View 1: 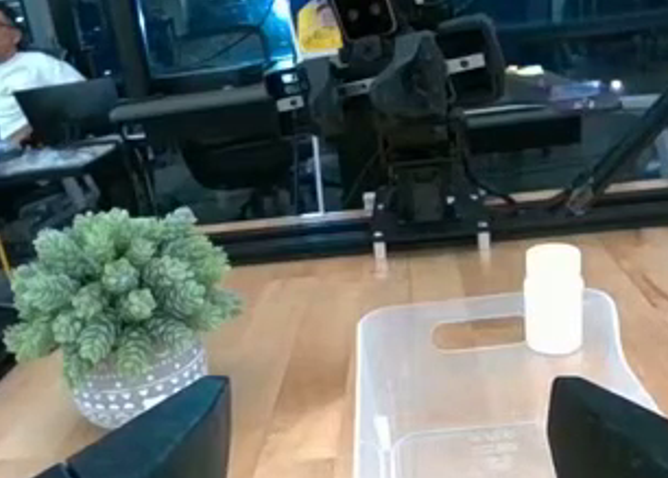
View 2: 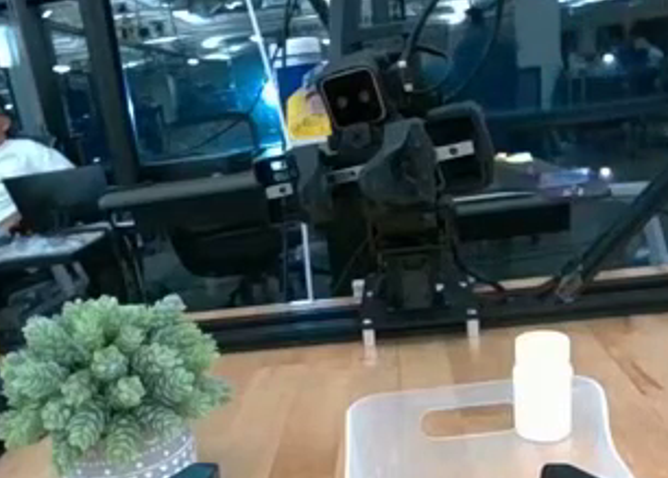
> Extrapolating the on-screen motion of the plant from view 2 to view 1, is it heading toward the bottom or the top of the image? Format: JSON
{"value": "the top"}
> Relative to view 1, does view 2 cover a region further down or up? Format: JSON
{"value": "up"}
